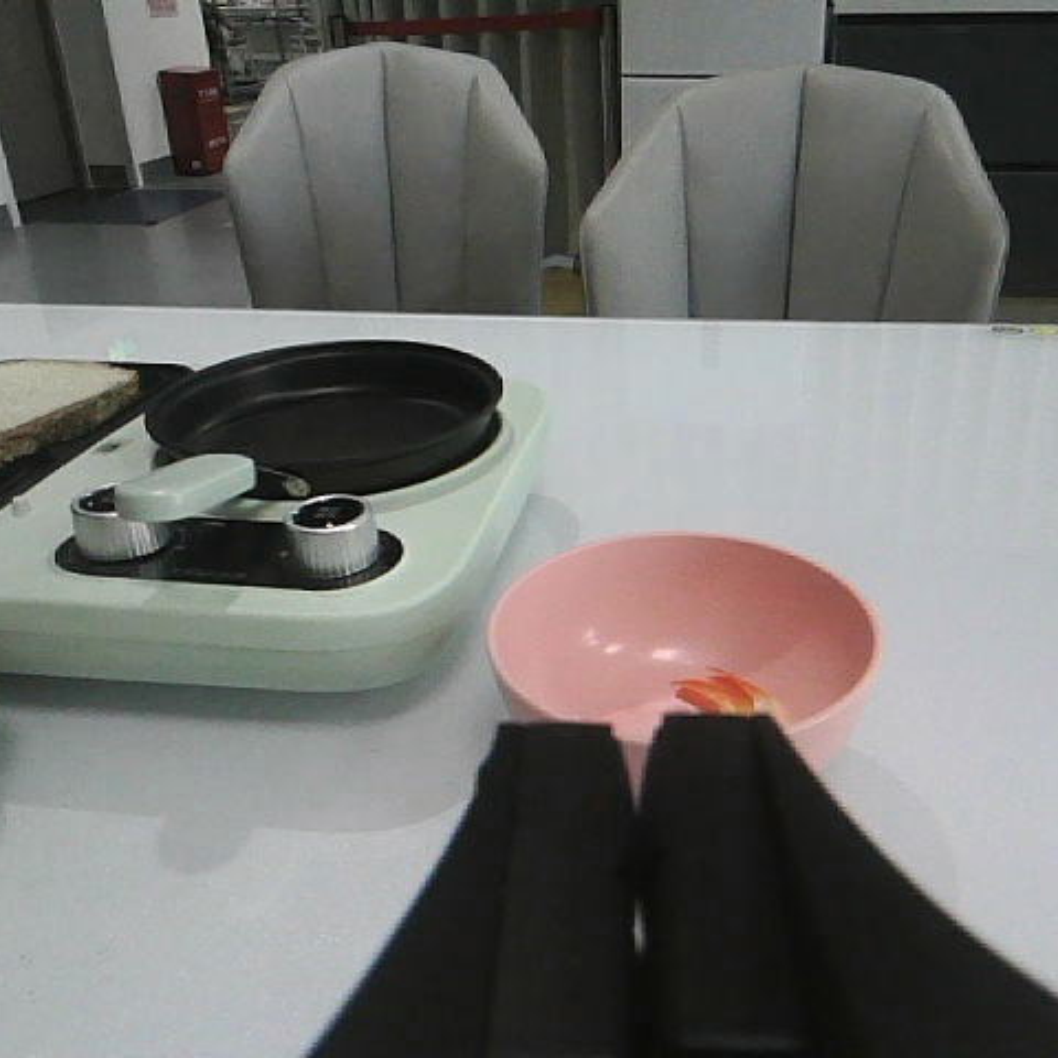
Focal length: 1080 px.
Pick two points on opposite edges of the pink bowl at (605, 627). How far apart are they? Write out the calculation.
Physical size ≈ 12.7 cm
Edge pixels: (495, 668), (878, 640)
Size in pixels = √((878 − 495)² + (668 − 640)²) = 384 px
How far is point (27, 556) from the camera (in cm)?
41.6
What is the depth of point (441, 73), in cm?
170.6
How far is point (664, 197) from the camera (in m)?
1.27
